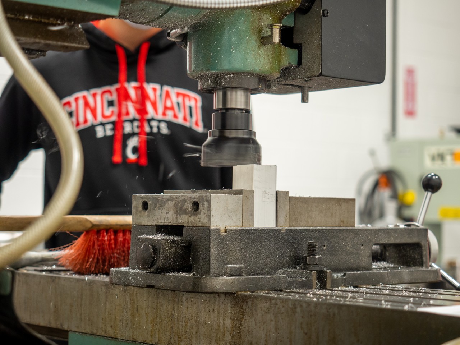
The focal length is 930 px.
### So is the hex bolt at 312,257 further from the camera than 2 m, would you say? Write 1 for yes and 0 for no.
0

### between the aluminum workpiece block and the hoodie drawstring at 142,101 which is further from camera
The hoodie drawstring.

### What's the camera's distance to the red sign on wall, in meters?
4.65 m.

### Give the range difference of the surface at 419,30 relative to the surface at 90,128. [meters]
2.60 m.

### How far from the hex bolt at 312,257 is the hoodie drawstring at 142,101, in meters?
0.92 m.

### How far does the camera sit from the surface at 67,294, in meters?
1.35 m.

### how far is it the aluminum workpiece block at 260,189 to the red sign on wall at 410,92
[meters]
3.52 m.

